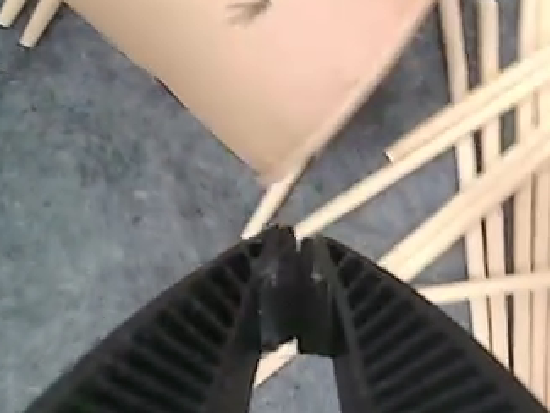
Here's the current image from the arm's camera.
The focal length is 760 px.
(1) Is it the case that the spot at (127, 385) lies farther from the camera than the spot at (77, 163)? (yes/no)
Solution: No
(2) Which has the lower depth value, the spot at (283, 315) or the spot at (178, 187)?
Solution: The spot at (283, 315) is closest.
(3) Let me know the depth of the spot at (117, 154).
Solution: It's roughly 23.7 centimeters from the lens.
